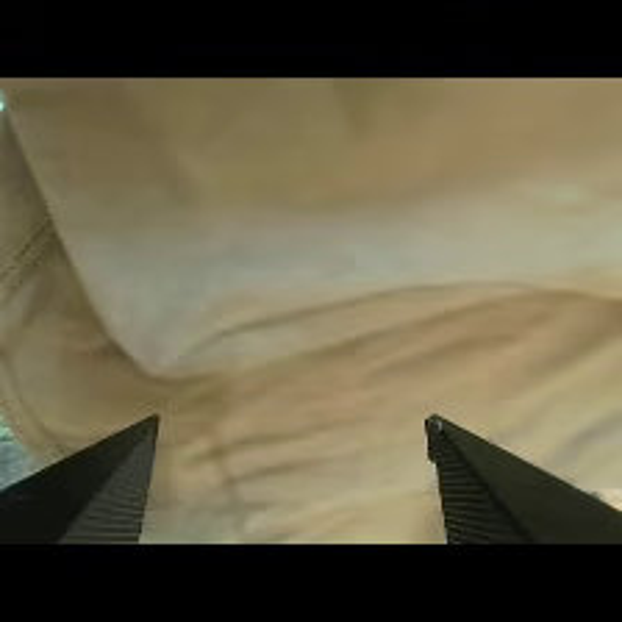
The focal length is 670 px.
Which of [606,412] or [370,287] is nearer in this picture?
[370,287]

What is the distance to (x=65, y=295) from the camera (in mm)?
239

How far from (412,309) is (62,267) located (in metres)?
0.148

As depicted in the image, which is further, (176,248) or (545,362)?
(545,362)

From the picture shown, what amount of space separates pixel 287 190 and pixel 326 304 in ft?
0.187

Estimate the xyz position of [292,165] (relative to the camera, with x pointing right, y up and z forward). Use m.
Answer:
(0.001, 0.056, 0.236)

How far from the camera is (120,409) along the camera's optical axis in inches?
10.93

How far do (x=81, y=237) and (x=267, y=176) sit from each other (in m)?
0.068

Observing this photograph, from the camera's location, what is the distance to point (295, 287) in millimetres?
268

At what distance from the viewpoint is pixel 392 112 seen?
0.237 m

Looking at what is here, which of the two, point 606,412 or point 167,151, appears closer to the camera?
point 167,151

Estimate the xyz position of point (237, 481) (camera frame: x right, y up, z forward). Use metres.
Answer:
(-0.025, -0.077, 0.321)

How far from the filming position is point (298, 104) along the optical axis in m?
0.224

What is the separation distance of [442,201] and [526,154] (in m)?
0.038

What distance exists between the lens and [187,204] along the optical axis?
233 mm

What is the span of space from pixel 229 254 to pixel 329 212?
0.041m

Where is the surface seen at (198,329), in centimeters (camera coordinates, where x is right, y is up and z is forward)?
(-3.6, -0.3, 26.6)

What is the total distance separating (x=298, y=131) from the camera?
0.230 meters

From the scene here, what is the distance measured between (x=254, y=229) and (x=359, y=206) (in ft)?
0.137

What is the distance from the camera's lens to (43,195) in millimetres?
216

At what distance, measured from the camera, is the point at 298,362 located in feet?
0.961
